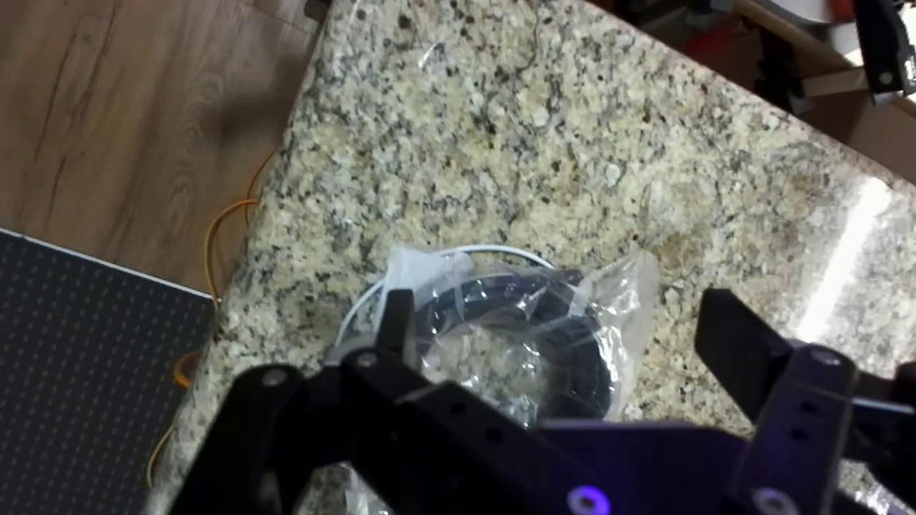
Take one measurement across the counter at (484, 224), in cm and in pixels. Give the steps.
Real size ≈ 41.1 cm
Edge pixels: (241, 258), (887, 169)
Size in the image = √((887 − 241)² + (258 − 169)²) = 652 px
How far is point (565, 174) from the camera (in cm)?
30.5
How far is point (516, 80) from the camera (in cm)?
29.0
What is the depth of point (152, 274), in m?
1.051
